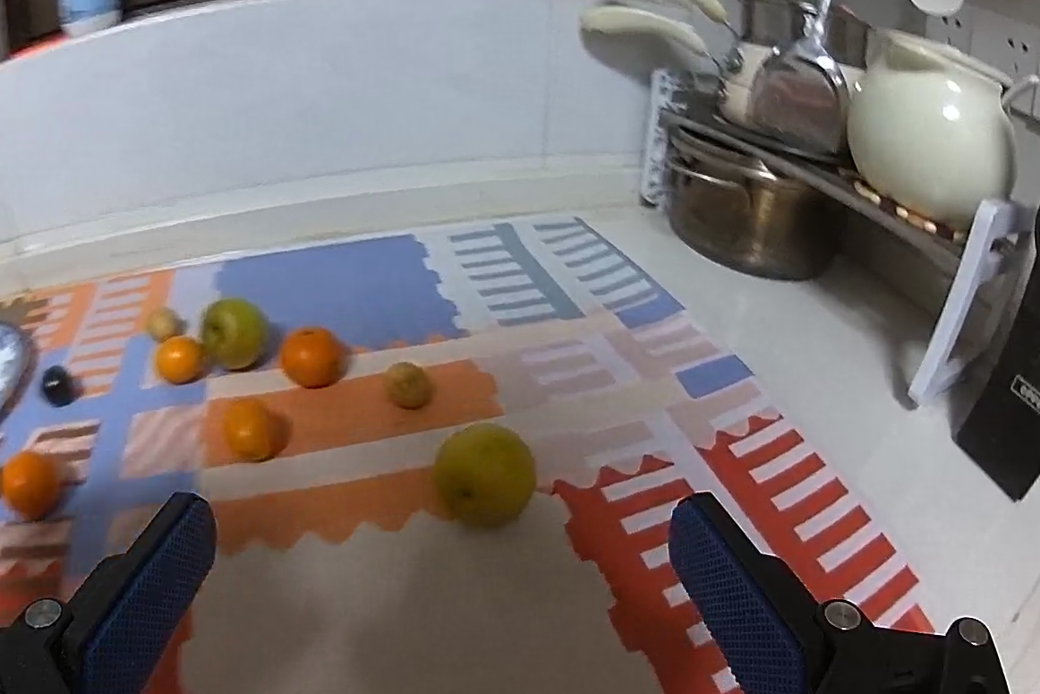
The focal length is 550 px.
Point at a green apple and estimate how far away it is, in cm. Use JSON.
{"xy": [233, 327], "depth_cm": 34.1}
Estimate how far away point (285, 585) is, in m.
0.227
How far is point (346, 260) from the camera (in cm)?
49.3
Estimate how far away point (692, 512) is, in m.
0.097
